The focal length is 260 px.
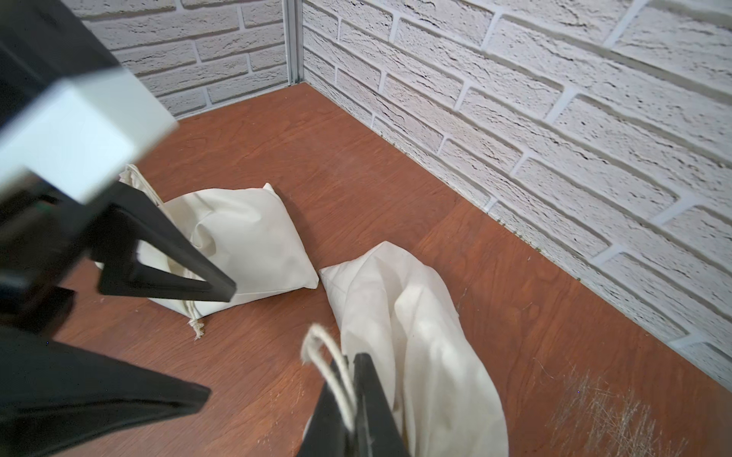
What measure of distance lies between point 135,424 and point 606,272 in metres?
0.57

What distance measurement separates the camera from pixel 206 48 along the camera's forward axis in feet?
1.84

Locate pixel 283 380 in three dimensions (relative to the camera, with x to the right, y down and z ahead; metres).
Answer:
(-0.078, 0.163, 0.287)

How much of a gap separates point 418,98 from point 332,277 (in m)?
0.37

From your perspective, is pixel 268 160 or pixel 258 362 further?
pixel 268 160

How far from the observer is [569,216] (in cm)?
40.5

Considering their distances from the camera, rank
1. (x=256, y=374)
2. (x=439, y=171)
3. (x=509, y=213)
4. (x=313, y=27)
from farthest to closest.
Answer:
1. (x=313, y=27)
2. (x=439, y=171)
3. (x=509, y=213)
4. (x=256, y=374)

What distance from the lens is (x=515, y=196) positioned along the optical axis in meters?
0.45

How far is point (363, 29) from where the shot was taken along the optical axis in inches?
20.39

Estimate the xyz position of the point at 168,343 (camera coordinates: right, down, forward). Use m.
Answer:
(-0.213, 0.128, 0.296)

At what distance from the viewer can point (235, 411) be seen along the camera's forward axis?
266mm

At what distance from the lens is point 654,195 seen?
1.065 feet

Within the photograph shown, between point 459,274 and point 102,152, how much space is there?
0.41 meters

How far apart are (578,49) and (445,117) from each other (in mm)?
197

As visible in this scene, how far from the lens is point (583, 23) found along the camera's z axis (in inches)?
11.80

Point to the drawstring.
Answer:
(325, 356)

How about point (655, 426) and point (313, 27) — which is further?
point (313, 27)

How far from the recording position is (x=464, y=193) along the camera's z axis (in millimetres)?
524
